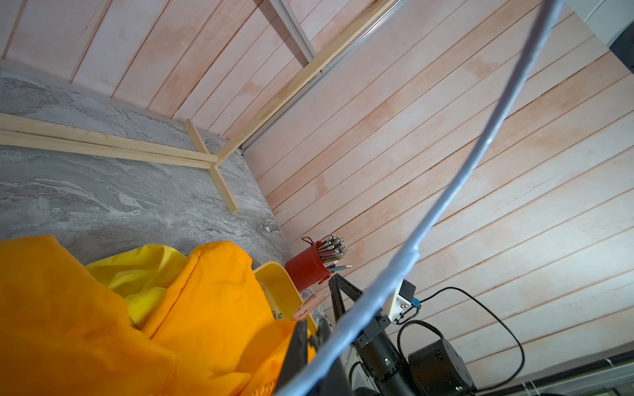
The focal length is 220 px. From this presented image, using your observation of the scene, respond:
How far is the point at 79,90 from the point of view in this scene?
0.41m

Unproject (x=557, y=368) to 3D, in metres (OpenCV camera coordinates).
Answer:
(0.616, 0.386, 0.552)

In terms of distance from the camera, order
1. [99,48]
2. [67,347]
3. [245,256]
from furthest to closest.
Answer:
[99,48], [245,256], [67,347]

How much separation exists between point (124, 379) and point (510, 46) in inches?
36.83

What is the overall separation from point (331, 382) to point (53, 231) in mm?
383

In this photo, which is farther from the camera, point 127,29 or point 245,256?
point 127,29

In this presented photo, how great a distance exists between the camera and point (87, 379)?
135 mm

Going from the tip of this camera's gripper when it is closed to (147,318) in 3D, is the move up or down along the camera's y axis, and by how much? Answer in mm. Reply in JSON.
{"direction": "down", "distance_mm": 44}

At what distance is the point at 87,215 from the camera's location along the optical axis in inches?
12.11

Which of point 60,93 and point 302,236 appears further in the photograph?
point 302,236

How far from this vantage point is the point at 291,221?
804 millimetres

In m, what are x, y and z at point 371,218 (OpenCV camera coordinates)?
(0.195, 0.050, 0.718)

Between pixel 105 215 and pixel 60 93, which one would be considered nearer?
pixel 105 215

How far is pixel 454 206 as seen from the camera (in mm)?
642

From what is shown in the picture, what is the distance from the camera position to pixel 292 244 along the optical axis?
80.7cm

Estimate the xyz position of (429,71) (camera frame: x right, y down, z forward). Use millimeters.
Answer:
(348, -364, 657)

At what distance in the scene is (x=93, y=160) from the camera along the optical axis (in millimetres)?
352

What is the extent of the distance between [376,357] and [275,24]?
692mm

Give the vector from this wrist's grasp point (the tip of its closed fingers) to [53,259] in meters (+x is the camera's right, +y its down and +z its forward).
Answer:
(-0.194, -0.010, 0.071)

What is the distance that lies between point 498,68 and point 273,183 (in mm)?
741

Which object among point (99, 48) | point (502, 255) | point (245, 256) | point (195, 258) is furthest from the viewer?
point (502, 255)

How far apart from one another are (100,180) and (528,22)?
39.85 inches

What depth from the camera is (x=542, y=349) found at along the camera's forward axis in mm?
574

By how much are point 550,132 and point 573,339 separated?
1.610 feet

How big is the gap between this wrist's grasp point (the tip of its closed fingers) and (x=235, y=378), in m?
0.15

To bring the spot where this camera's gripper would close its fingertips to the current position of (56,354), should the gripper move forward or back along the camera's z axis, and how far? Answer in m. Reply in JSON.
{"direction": "forward", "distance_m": 0.040}

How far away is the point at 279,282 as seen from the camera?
51.7cm
